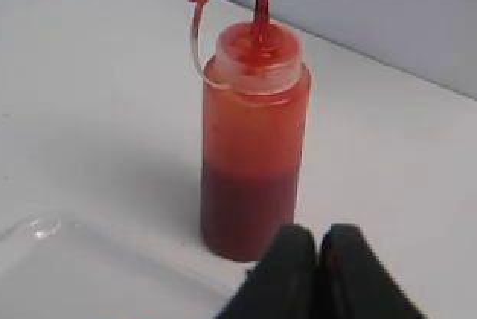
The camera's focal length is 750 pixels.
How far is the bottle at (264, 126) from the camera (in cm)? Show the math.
True size ≈ 6.6 cm
Opposite edges: (204, 125), (306, 127)
Size in pixels = √((306 − 204)² + (127 − 125)²) = 102 px
Depth = focal length × true size ÷ size in pixels = 750 × 6.6 ÷ 102 = 48.5 cm
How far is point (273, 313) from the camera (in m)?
0.088
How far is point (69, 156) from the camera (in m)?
0.611
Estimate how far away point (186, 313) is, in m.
0.503
